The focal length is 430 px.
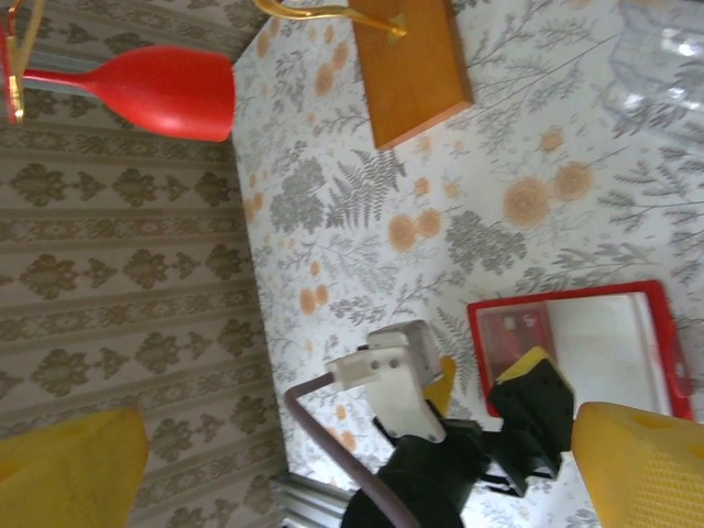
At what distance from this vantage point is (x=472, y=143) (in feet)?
1.31

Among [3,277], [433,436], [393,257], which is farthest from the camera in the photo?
[3,277]

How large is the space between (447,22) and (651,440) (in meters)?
0.41

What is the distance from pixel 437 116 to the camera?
0.41 metres

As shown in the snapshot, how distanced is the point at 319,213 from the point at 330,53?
0.674ft

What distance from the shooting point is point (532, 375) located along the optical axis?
10.74 inches

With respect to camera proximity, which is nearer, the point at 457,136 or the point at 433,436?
the point at 433,436

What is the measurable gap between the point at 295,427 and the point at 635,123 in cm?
60.9

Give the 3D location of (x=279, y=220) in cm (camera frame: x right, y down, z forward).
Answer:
(-11.7, -6.7, 67.1)

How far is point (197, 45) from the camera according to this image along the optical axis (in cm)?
70.2

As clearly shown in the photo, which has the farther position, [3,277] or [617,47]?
[3,277]

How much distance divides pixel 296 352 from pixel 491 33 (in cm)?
49.6

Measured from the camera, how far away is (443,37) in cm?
39.5

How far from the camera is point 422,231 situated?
455 mm

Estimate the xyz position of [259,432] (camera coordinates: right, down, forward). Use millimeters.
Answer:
(-175, 308, 780)

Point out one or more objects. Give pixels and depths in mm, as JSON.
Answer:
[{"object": "holder", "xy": [616, 330], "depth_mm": 318}]

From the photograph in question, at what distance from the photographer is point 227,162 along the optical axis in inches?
33.32

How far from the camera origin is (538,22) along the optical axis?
0.34 meters
